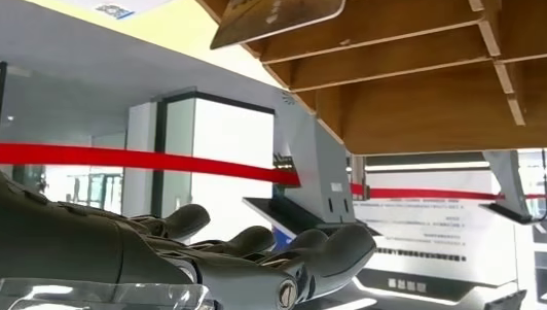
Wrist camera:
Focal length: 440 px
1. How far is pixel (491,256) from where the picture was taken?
560 centimeters
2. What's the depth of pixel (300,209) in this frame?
152 centimeters
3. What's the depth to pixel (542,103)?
21 centimeters
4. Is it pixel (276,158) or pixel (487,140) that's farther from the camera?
pixel (276,158)
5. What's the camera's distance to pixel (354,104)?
27 centimeters
